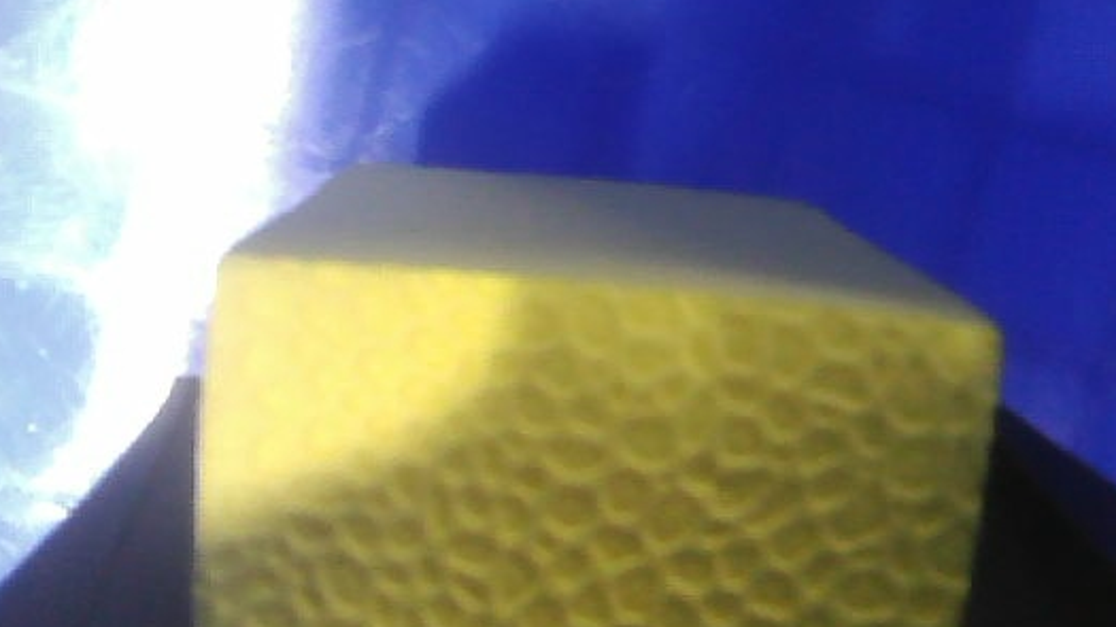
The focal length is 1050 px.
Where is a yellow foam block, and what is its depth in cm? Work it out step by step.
Position in the image: (551, 441)
Edge pixels: (203, 434), (985, 451)
Size in the image = sqrt((985 - 203)^2 + (451 - 434)^2) = 782 px
Physical size: about 5.7 cm
Distance = focal length * physical size / size in the image = 1050 * 5.7 / 782 = 7.7 cm
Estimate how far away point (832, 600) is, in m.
0.077
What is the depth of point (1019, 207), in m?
0.159
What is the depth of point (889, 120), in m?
0.154
